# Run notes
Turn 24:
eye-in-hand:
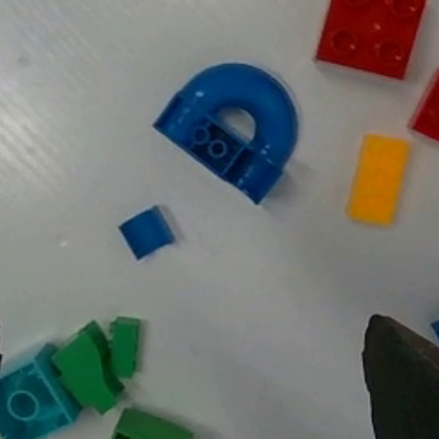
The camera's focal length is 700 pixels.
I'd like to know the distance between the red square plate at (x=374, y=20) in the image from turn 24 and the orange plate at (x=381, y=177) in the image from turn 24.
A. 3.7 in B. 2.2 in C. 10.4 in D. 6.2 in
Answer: B.
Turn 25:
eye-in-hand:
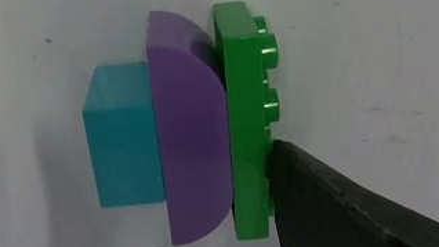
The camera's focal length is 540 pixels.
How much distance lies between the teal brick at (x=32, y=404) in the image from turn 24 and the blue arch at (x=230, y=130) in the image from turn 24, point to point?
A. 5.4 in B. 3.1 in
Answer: A.
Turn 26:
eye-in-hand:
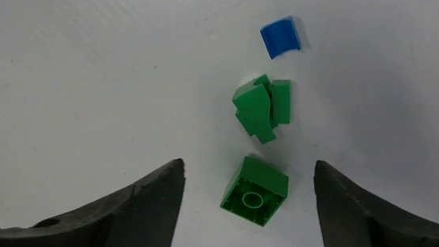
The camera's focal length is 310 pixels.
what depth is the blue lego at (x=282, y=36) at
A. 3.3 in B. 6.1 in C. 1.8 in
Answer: B.
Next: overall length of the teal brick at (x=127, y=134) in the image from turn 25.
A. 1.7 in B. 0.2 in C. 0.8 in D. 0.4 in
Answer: A.
